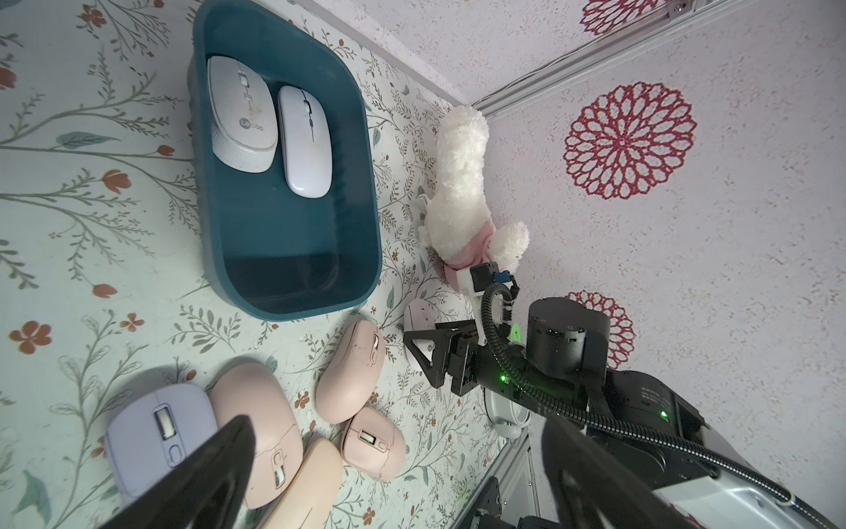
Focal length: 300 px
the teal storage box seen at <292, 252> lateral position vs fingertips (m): 0.114 left
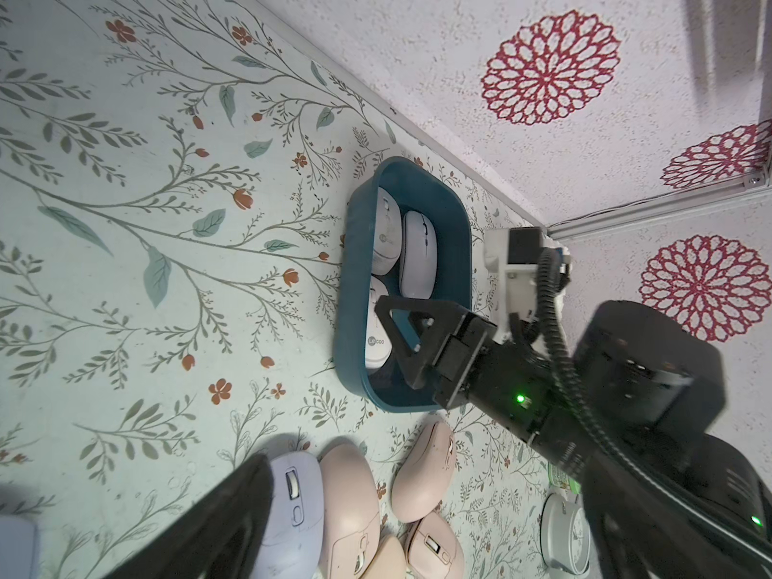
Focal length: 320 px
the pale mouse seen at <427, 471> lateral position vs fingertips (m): 0.005 left
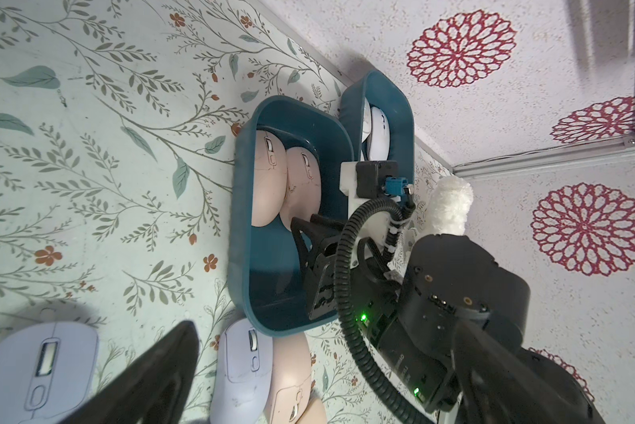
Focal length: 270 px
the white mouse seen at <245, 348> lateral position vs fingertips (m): 0.088 left
